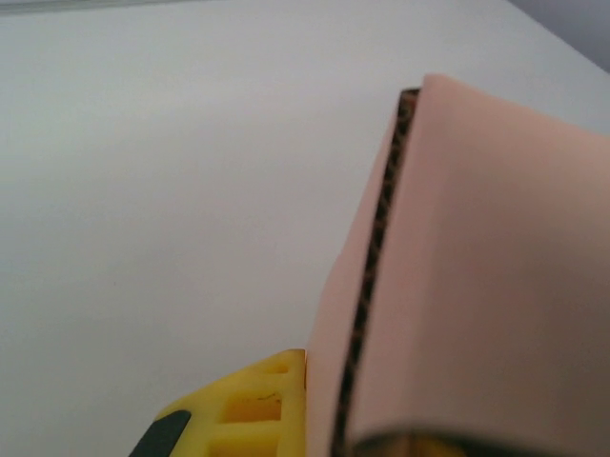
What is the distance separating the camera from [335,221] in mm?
267

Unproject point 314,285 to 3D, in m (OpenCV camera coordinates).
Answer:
(0.007, 0.036, 0.235)

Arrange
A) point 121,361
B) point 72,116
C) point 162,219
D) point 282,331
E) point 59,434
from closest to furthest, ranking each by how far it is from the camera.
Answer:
point 59,434, point 121,361, point 282,331, point 162,219, point 72,116

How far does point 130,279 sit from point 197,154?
107 mm

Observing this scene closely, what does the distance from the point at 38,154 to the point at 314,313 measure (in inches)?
8.25

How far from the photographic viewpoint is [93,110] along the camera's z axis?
27.8cm

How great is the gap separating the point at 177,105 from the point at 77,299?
171mm

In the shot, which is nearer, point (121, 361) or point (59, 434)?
point (59, 434)

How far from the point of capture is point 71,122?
0.267 metres

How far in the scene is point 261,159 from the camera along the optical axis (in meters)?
0.286

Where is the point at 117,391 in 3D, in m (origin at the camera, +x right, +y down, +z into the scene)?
(-0.090, 0.079, 0.180)

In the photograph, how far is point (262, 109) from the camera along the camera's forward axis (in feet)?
1.044

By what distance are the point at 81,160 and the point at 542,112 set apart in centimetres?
45.7

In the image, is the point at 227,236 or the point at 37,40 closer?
the point at 227,236

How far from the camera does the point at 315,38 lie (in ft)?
1.320

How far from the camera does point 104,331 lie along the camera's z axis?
0.636ft

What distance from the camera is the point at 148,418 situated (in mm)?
177

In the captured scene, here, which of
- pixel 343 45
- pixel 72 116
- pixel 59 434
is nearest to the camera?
pixel 59 434

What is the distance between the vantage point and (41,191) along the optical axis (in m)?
0.231

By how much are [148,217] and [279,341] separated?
0.114 meters

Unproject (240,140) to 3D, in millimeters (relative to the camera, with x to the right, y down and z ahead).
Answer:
(-49, -69, 292)

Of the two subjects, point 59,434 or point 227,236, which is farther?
point 227,236

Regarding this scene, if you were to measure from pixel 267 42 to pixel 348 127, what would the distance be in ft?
0.443
